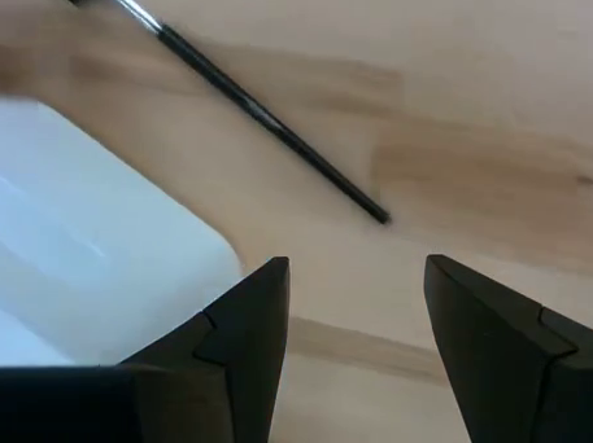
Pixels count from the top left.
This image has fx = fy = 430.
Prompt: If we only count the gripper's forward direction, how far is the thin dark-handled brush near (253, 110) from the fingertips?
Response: 5.6 cm in the pointing direction.

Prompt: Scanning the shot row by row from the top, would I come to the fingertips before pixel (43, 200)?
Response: No.

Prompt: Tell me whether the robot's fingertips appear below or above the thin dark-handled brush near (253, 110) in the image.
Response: In the image, the robot's fingertips are below the thin dark-handled brush near (253, 110).

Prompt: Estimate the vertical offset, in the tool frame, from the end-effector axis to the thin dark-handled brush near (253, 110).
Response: Shift 3.5 cm up.

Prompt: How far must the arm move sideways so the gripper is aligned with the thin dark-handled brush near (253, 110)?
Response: Looks like 3.6 cm to the left.

